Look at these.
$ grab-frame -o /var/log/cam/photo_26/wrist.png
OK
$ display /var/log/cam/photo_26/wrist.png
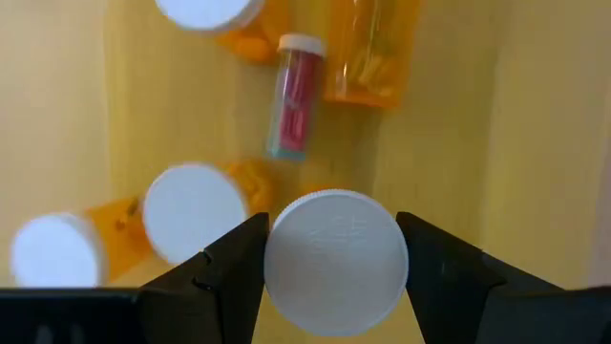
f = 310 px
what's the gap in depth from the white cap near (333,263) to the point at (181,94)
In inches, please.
4.2 inches
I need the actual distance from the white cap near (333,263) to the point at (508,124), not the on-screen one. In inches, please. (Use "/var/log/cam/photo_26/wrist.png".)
5.9 inches
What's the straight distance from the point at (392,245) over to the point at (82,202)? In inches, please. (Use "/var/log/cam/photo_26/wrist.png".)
8.9 inches
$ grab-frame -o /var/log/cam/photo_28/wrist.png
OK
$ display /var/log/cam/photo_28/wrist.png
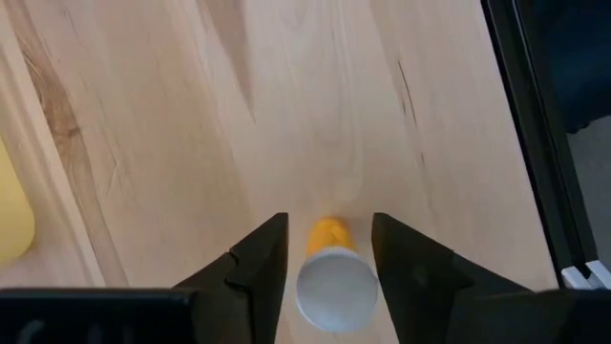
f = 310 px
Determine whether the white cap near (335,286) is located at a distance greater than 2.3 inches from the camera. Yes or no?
yes
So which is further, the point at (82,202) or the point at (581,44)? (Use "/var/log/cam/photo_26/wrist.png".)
the point at (82,202)
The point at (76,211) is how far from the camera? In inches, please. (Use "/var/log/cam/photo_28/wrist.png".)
6.7 inches
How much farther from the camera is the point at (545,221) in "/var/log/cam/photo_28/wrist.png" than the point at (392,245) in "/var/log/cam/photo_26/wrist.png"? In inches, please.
3.0 inches
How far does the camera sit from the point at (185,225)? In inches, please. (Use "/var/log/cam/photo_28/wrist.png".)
6.7 inches
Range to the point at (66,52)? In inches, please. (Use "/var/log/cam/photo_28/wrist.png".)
6.5 inches
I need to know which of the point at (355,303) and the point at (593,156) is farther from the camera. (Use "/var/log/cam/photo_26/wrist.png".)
the point at (593,156)
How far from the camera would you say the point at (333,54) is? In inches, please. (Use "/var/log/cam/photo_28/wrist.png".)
6.4 inches
